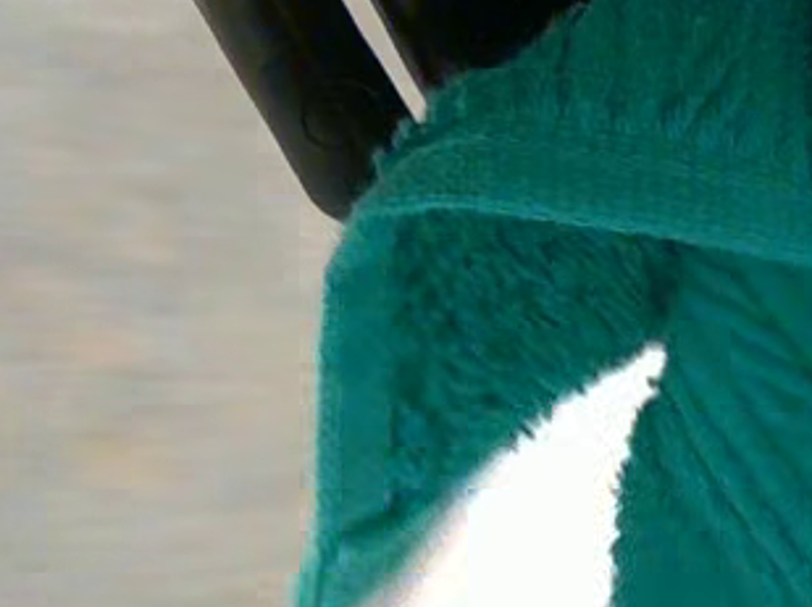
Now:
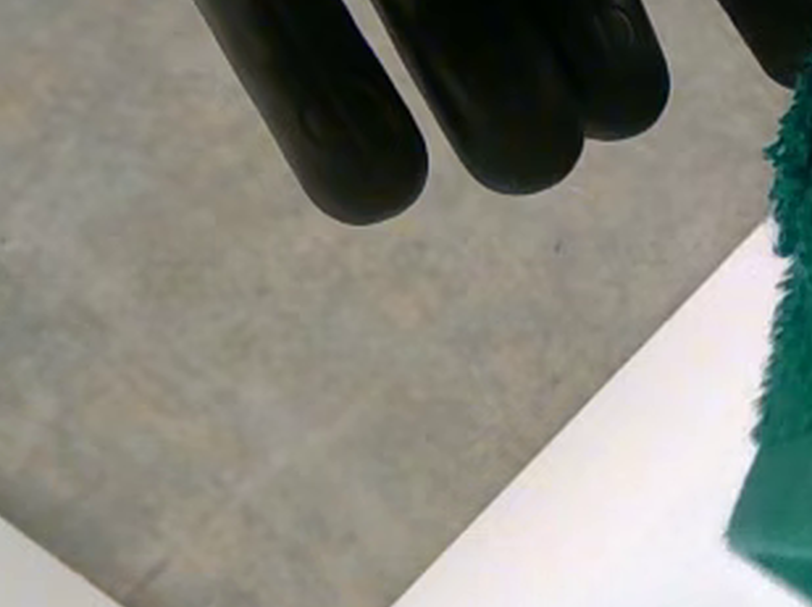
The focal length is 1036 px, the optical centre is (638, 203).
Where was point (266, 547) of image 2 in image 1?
out of view
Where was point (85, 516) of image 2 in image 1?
out of view
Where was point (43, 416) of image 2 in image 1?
out of view
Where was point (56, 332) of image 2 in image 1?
out of view
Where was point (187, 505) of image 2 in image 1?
out of view
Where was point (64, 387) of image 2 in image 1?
out of view
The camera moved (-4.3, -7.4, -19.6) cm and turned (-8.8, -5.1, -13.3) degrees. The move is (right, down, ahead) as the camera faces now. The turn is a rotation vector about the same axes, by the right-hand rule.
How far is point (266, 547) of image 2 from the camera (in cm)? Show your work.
In image 1: out of view, so can't triangulate
Depth by eye ≈ 68.1 cm
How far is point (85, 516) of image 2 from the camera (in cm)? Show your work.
In image 1: out of view, so can't triangulate
Depth by eye ≈ 63.6 cm
